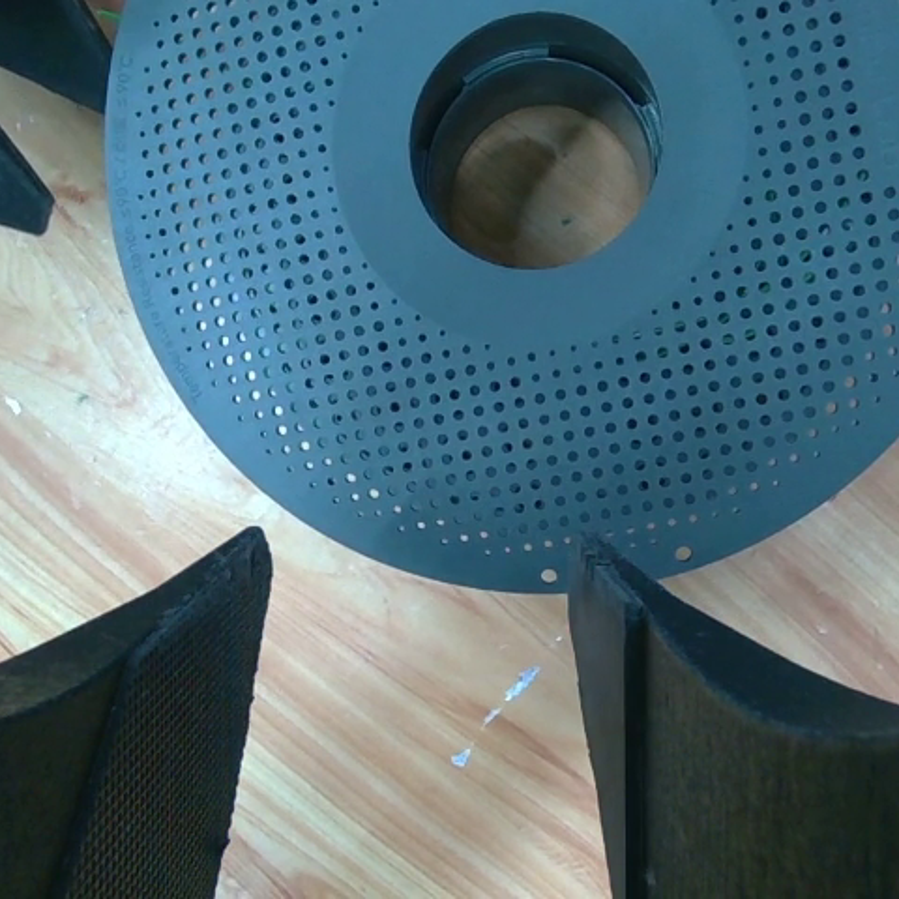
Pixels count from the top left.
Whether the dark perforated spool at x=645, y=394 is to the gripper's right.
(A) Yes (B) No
(A)

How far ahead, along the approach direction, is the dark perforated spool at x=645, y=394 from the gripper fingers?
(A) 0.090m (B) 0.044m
(B)

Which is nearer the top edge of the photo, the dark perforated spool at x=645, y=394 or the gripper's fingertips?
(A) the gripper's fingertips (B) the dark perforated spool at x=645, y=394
(B)

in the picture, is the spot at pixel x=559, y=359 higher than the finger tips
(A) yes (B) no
(A)

